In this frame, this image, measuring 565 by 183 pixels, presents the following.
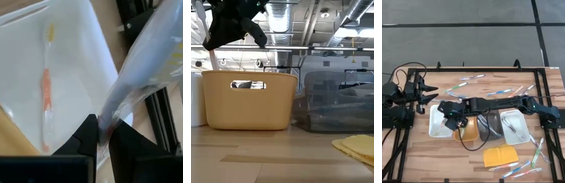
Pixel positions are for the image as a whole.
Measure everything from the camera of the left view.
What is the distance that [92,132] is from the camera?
79 millimetres

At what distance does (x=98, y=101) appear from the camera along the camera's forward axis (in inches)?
12.04

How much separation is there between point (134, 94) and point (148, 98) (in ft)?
1.142

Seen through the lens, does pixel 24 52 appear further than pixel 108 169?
No

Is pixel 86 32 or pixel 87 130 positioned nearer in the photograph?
pixel 87 130

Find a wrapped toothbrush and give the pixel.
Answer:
(165, 45)

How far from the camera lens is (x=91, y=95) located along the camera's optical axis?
0.972 ft

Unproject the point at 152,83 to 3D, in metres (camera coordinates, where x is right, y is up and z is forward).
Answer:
(0.028, 0.004, 0.081)

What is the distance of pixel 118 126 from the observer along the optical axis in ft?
0.283

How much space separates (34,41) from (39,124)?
117 millimetres

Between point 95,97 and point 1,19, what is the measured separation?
0.181 metres

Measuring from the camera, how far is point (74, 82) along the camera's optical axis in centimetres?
27.6

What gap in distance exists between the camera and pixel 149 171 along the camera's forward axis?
0.048 meters

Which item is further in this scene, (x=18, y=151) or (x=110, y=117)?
(x=18, y=151)

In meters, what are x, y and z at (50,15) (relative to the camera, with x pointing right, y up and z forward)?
(-0.060, 0.110, 0.244)

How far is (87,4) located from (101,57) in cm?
8.8

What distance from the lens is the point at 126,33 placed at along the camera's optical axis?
334 mm

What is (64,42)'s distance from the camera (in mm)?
261
